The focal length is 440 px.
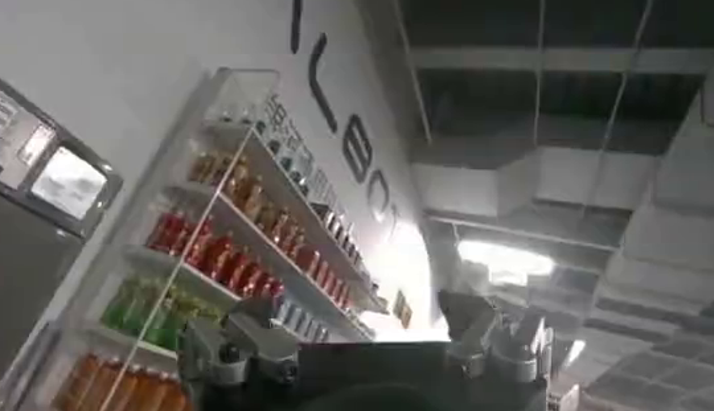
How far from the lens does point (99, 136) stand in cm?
168.6

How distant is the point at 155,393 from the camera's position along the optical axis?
5.912 feet

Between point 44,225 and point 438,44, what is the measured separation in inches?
152.54

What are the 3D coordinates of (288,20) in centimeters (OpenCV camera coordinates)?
(-42.2, -114.1, 266.8)

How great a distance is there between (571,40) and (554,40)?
12.9cm

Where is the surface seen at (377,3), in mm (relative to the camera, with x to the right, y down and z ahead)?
(174, -1745, 3761)

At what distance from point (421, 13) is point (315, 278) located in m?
2.841

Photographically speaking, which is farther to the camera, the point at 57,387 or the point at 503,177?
the point at 503,177

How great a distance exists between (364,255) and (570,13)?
285.6 cm

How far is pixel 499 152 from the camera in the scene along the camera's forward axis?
5.052m

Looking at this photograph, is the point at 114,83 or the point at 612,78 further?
the point at 612,78

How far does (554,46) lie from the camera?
11.954 ft

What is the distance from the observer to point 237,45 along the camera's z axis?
229.2cm

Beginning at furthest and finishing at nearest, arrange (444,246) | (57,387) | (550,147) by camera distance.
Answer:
(444,246), (550,147), (57,387)

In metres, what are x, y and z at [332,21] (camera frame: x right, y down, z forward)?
(-0.179, -1.327, 3.140)

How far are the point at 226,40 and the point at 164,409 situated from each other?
177.6cm

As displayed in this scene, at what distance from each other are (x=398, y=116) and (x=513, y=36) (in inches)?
56.40

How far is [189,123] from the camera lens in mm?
2059

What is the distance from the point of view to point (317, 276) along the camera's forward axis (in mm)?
2967

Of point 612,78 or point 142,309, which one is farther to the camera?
point 612,78

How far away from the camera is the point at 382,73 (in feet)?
13.554

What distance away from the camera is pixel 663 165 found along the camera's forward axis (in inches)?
164.85

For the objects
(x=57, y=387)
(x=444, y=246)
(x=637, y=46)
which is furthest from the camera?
(x=444, y=246)
